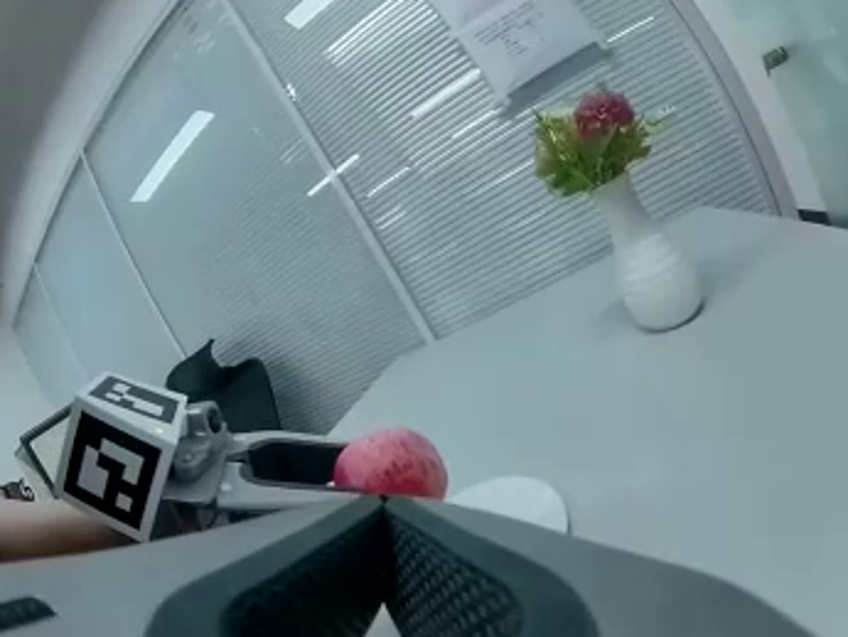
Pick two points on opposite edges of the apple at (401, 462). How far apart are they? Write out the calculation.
Physical span ~ 6.9 cm
Opposite edges: (338, 457), (443, 466)
Apparent span = sqrt((443 - 338)**2 + (466 - 457)**2) = 105 px
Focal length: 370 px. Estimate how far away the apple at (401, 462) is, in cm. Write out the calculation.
Distance from the camera = focal length * physical span / apparent span = 370 * 6.9 / 105 = 24.3 cm
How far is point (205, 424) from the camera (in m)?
0.23
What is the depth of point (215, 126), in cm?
121.1
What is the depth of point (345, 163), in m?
1.10
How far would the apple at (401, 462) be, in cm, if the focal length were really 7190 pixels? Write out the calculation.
Distance from the camera = focal length * physical span / apparent span = 7190 * 6.9 / 105 = 472.5 cm
